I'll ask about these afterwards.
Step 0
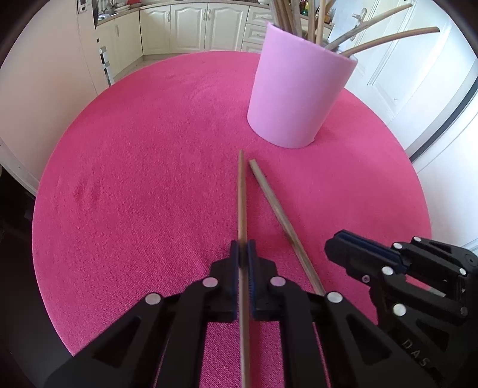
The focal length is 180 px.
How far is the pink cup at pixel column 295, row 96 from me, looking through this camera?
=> I'd say 5.3 in.
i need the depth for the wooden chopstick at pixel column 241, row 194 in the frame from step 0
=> It's about 5.7 in away.
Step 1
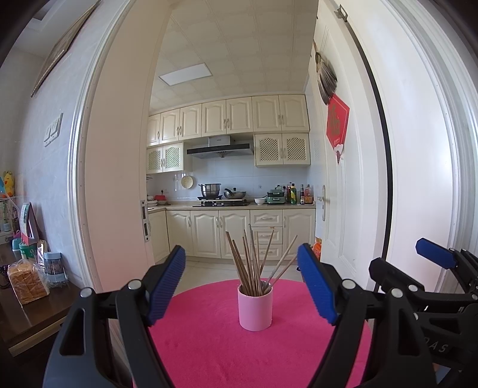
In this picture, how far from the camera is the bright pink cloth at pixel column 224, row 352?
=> Close to 11.3 in.
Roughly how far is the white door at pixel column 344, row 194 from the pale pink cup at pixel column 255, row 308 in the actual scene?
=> They're about 28.4 in apart.
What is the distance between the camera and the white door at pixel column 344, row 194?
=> 32.2 in from the camera.
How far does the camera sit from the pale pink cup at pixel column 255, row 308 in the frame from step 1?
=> The depth is 13.9 in.
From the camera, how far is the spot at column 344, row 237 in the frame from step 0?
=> Roughly 4.2 in.
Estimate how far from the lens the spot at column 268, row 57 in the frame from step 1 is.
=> It's about 56.2 in away.
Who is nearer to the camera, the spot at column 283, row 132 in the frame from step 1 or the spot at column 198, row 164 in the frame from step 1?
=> I'd say the spot at column 283, row 132 in the frame from step 1.
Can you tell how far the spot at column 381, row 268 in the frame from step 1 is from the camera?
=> It's about 4.0 in away.
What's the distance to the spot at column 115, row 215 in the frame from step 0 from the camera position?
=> Maybe 4.9 in.
